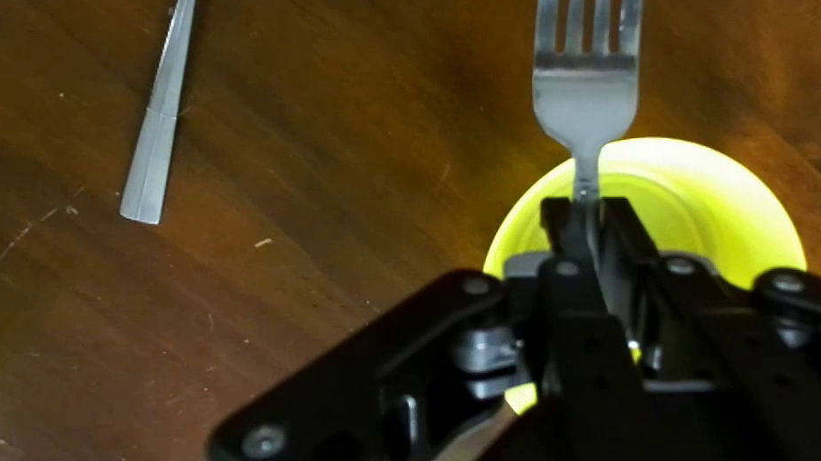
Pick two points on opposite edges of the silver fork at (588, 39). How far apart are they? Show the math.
Actual size: about 2.8 cm
Opposite edges: (535, 37), (640, 42)
Size in pixels = sqrt((640 - 535)^2 + (42 - 37)^2) = 105 px
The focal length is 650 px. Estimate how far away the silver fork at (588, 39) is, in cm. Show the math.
Depth = focal length * actual size / size in pixels = 650 * 2.8 / 105 = 17.3 cm
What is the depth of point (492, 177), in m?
0.27
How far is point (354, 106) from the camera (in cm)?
26.2
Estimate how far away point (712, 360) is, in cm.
9.7
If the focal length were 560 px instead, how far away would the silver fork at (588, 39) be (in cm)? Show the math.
Depth = focal length * actual size / size in pixels = 560 * 2.8 / 105 = 14.9 cm
